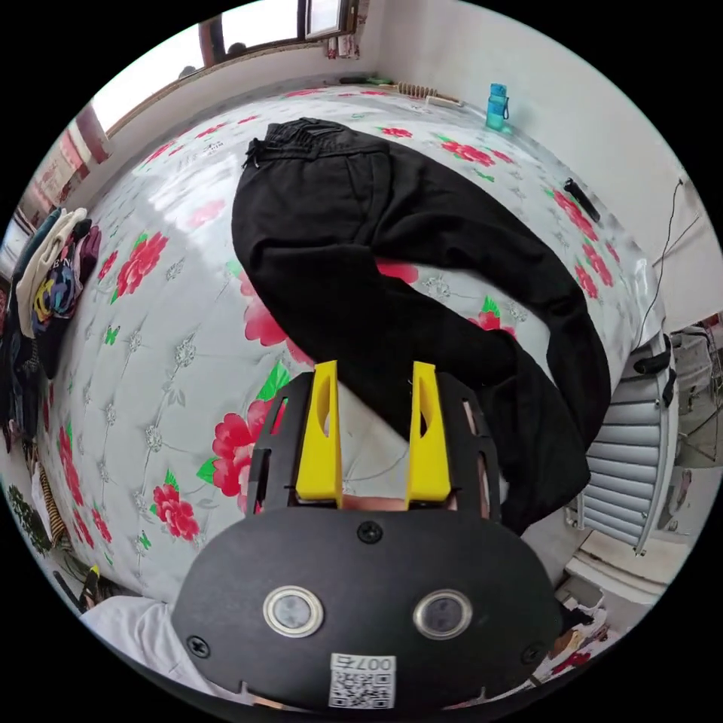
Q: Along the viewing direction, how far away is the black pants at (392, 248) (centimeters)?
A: 16.8 centimeters.
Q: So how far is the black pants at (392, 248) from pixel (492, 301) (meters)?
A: ~0.100 meters
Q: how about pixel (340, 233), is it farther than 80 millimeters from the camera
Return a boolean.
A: True
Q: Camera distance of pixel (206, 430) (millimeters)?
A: Close to 140 millimeters.
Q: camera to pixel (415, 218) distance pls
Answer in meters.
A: Roughly 0.166 meters.
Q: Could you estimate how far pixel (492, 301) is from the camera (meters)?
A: I'd estimate 0.161 meters.
